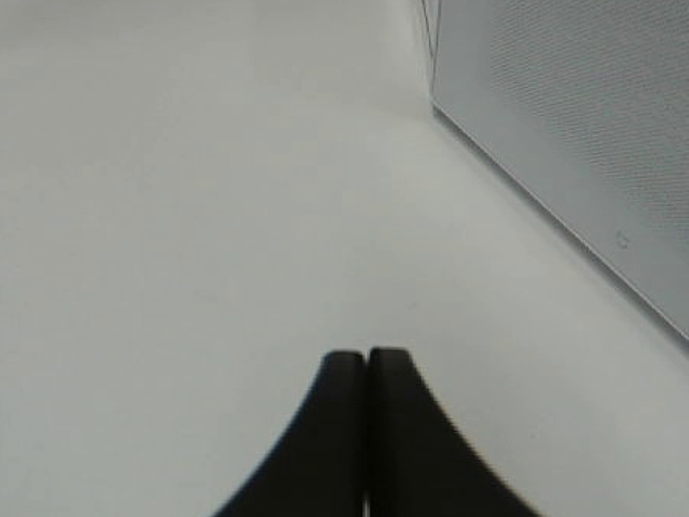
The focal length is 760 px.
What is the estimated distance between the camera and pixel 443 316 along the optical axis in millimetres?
429

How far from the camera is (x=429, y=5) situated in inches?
20.27

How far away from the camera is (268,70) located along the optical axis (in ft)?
1.876

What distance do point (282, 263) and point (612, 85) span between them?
208mm

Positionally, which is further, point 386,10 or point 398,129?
point 386,10

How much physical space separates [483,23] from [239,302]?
21.6 centimetres

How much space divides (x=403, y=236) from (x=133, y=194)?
17.5cm

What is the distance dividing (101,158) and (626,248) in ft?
1.108

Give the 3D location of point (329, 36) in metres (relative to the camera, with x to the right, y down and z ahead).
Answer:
(-0.012, -0.176, 0.597)

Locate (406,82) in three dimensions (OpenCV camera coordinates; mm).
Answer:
(46, -131, 559)

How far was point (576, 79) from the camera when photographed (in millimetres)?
389

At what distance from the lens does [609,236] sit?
42.7 centimetres

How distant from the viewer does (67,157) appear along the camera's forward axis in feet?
1.690

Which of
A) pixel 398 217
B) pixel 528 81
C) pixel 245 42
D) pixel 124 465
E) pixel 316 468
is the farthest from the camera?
pixel 245 42

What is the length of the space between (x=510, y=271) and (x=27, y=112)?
355mm

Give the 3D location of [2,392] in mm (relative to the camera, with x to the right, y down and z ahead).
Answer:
(-175, 68, 405)

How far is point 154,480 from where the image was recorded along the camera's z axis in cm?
37.4

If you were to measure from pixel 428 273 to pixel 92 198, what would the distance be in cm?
21.9

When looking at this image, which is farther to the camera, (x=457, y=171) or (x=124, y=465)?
(x=457, y=171)

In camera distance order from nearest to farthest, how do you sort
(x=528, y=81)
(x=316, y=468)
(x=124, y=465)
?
(x=316, y=468) → (x=124, y=465) → (x=528, y=81)

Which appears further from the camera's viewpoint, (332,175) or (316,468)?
(332,175)

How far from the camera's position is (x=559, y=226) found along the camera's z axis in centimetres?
46.8

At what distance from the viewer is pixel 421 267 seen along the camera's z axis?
1.480 ft
